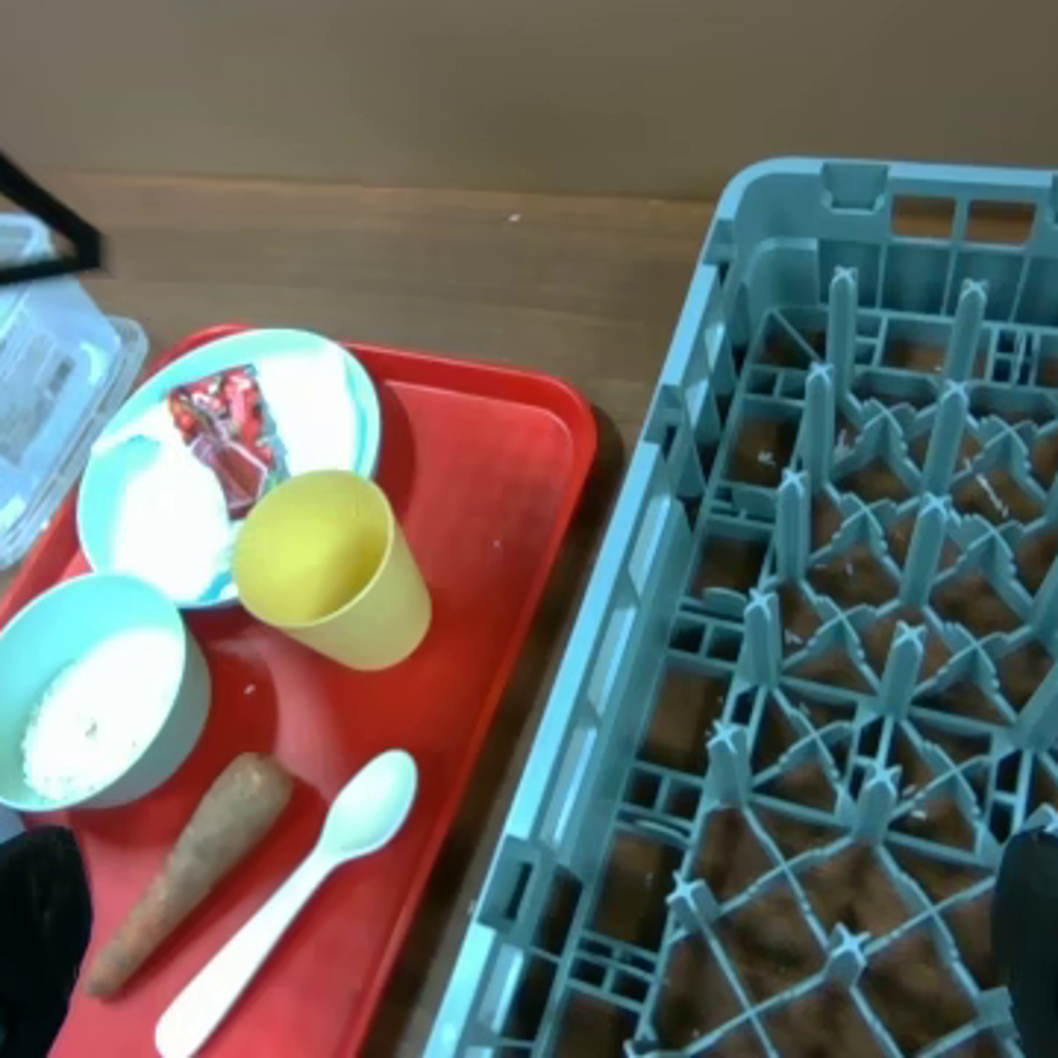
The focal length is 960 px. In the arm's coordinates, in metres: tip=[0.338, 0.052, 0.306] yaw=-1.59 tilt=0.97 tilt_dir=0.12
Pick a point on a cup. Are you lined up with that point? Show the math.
Cup: pixel (345, 559)
Spot straight below the gripper: (706, 1025)
Gap right in the picture ≈ -0.150 m
Gap up in the picture ≈ 0.193 m
Picture right, in the arm's axes = (cos(yaw), sin(yaw)) = (cos(-1.59), sin(-1.59)) = (-0.019, -1.000)
Picture up, in the arm's axes = (-sin(yaw), cos(yaw)) = (1.000, -0.019)
Move = gap right × picture right + gap up × picture up = -0.150 × (-0.019, -1.000) + 0.193 × (1.000, -0.019) = (0.196, 0.146) m
Target = tip + move = (0.338, 0.052) + (0.196, 0.146) = (0.534, 0.198) m
Distance to move = √(0.196² + 0.146²) = 0.244 m
Lined up (within 0.02 m)? 0.244 ≥ 0.02, so no
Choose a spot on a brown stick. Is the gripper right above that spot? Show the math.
Brown stick: pixel (245, 797)
Spot straight below the gripper: (706, 1025)
Gap right in the picture ≈ -0.194 m
Gap up in the picture ≈ 0.089 m
Picture right, in the arm's axes = (cos(yaw), sin(yaw)) = (cos(-1.59), sin(-1.59)) = (-0.019, -1.000)
Picture up, in the arm's axes = (-sin(yaw), cos(yaw)) = (1.000, -0.019)
Move = gap right × picture right + gap up × picture up = -0.194 × (-0.019, -1.000) + 0.089 × (1.000, -0.019) = (0.093, 0.192) m
Target = tip + move = (0.338, 0.052) + (0.093, 0.192) = (0.431, 0.244) m
Distance to move = √(0.093² + 0.192²) = 0.213 m
Lined up (within 0.02 m)? 0.213 ≥ 0.02, so no
